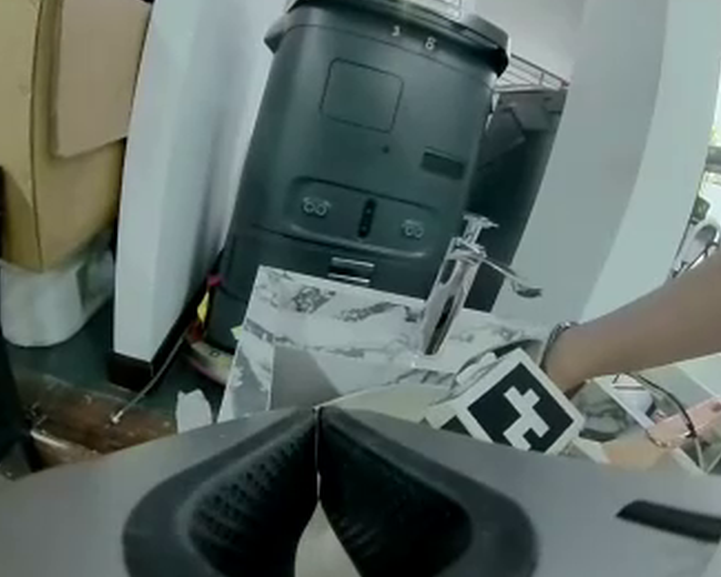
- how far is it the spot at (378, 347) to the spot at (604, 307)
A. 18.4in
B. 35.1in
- A
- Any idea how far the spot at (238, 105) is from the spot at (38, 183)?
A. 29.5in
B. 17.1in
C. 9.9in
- A
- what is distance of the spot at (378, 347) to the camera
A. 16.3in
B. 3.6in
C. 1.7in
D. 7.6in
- A
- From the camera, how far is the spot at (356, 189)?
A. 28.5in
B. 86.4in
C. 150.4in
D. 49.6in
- A
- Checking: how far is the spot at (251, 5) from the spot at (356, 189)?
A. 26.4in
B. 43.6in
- A
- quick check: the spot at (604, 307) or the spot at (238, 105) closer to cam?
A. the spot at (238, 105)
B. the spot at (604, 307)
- B
